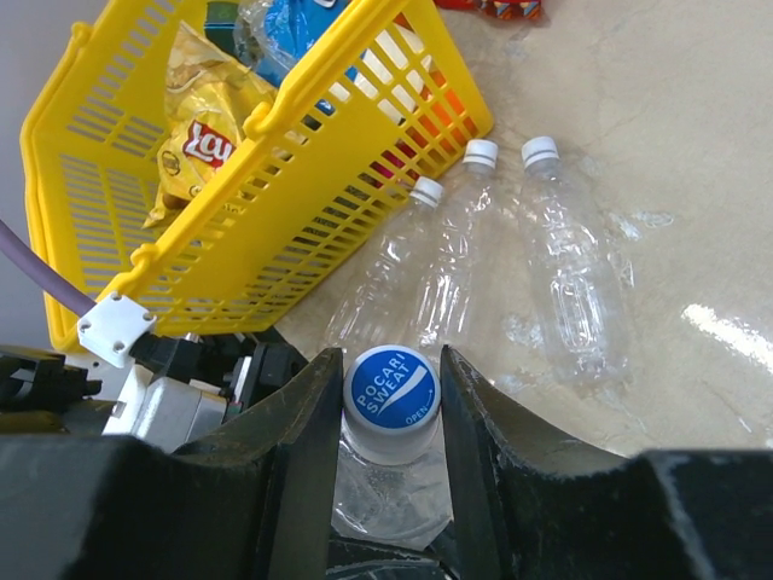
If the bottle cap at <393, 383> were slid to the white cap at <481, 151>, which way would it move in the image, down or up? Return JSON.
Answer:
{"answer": "up"}
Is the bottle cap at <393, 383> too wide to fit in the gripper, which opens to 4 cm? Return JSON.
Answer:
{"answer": false}
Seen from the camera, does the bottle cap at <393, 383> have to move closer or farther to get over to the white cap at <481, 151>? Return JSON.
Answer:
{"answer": "farther"}
